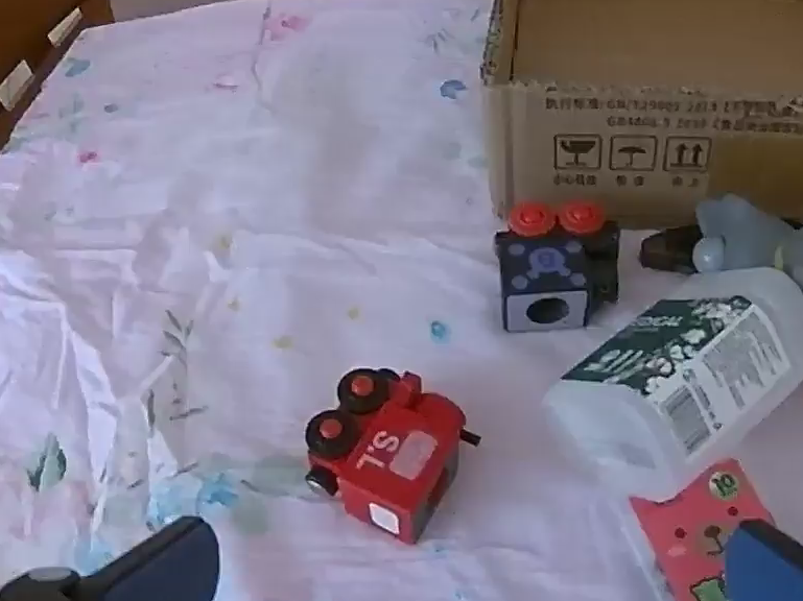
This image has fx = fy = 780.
(1) Is the red toy train's width under 0.02m?
Solution: no
(2) How far does the red toy train lie from the point of view of this shot? (in meters)
Solution: 0.252
(3) What distance separates the cardboard box at x=670, y=56 from the camera? (in meters)
Solution: 0.421
